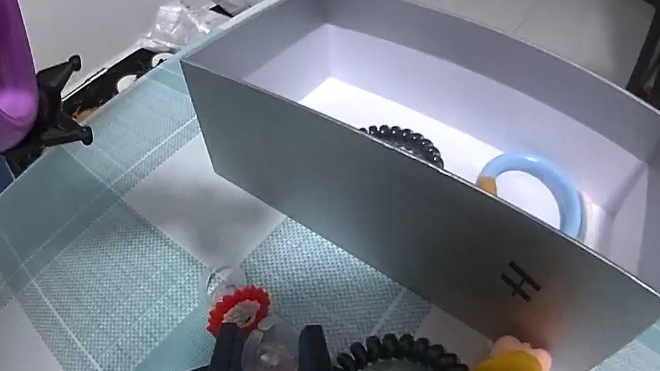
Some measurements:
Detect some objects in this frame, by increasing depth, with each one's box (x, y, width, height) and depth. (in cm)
- light blue ring: [477, 152, 108, 87]; 14.9 cm
- black coiled hair tie: [359, 125, 85, 44]; 18.3 cm

